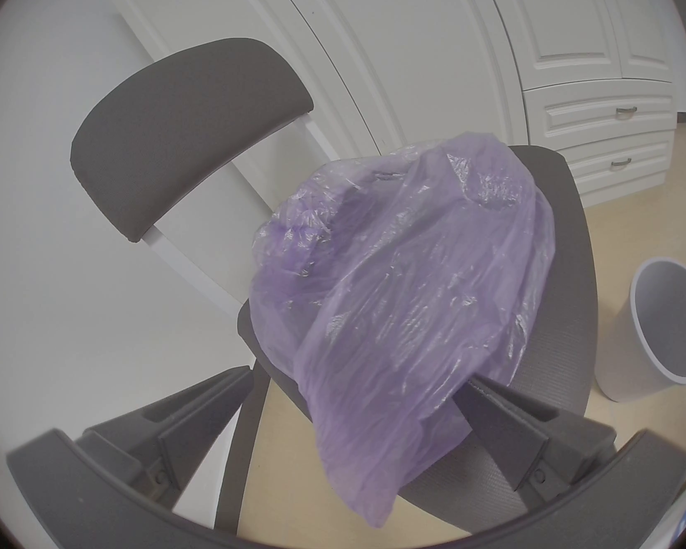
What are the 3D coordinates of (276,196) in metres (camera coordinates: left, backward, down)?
(0.213, -0.647, -0.248)

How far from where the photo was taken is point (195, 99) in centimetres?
20.6

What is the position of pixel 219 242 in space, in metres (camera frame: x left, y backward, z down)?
(0.457, -0.727, -0.115)

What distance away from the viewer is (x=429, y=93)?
0.37 metres

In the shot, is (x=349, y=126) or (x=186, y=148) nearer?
(x=186, y=148)

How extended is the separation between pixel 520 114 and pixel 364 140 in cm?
41.2

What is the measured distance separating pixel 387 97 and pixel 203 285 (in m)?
0.53

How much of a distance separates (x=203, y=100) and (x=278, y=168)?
36.4 cm

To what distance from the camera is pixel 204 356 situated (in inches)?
22.72

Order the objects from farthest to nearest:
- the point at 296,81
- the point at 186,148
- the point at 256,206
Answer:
the point at 256,206
the point at 296,81
the point at 186,148

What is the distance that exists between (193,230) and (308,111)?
0.56m

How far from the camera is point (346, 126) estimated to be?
0.46 m

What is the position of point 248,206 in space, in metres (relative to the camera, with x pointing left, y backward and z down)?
(0.417, -0.871, -0.295)

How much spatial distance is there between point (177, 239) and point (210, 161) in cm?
48.3

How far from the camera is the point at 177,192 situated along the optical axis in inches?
8.85

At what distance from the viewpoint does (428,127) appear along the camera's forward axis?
1.424 feet

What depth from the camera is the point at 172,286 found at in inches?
21.31

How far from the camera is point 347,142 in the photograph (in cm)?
49.5

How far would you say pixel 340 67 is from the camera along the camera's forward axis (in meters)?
0.35

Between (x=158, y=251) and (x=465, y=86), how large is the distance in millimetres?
666

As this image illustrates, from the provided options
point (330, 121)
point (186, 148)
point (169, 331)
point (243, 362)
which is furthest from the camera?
point (243, 362)

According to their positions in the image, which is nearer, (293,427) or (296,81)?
(296,81)
